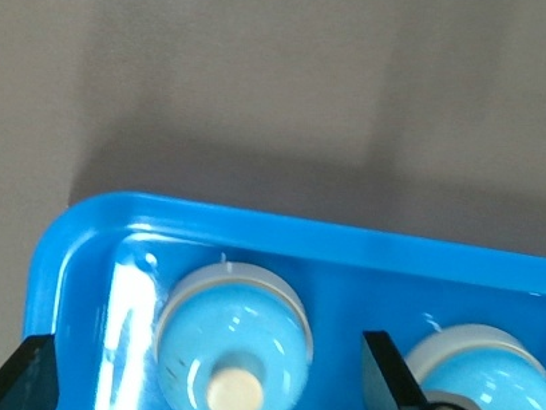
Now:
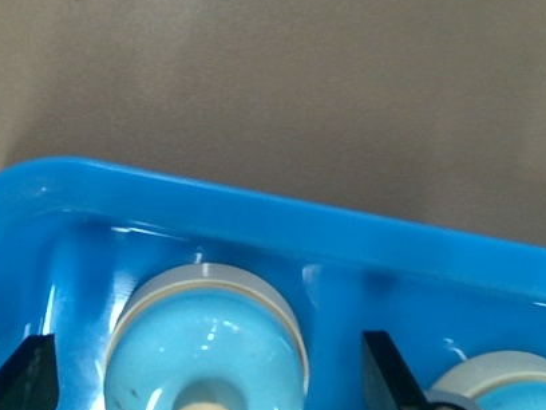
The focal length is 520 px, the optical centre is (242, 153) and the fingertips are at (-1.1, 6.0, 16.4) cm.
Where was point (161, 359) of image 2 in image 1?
[199, 337]
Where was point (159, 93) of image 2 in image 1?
[189, 129]
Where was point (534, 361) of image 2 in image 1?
[492, 331]
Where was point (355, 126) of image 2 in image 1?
[345, 153]
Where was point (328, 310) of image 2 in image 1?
[328, 297]
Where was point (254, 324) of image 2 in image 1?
[269, 310]
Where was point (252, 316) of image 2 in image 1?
[267, 304]
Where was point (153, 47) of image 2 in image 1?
[181, 93]
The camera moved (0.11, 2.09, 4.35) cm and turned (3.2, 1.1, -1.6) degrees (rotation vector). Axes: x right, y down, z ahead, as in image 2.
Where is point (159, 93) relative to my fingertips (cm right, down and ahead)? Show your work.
Same point in image 1: (189, 129)
Lens distortion: small
With the camera's turn undone = (189, 129) rotated by (-3.2, -1.1, 1.6) degrees = (179, 156)
Disparity in y = 156 - 93 = 63 px
Pixels from centre = 156 - 153 = 3 px
Depth = (focal length × move down - pixels from centre × move ahead) / disparity = (520 × 2.09 - 3 × 4.35) / 63 = (1086.8 - 13.05) / 63 = 1073.75 / 63 = 17.0 cm
Right of the camera = (x - centre x) × depth / focal length = (159 - 242) × 17.0 / 520 = -2.7 cm
Down from the camera = (y - centre y) × depth / focal length = (93 - 153) × 17.0 / 520 = -2.0 cm
Offset = (right, down, depth) - fingertips = (-2.7, -2.0, 17.0) - (-1.1, 6.0, 16.4) = (-1.6, -8.0, 0.6) cm
Between the fingers? no
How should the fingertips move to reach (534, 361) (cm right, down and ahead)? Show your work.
Same point in image 1: (492, 331)
Lens distortion: small
With the camera's turn undone = (492, 331) rotated by (-3.2, -1.1, 1.6) degrees = (479, 369)
Disparity in x = 479 - 534 = -55 px
Pixels from centre = 479 - 242 = 237 px
Depth = (focal length × move right - pixels from centre × move ahead) / disparity = (520 × 0.11 - 237 × 4.35) / (-55) = (57.2 - 1030.95) / (-55) = -973.75 / (-55) = 17.7 cm
Right of the camera ≈ 10.1 cm
Down from the camera ≈ 7.2 cm
Offset = (right, down, depth) - fingertips = (10.1, 7.2, 17.7) - (-1.1, 6.0, 16.4) = (11.2, 1.2, 1.3) cm
Between the fingers? no
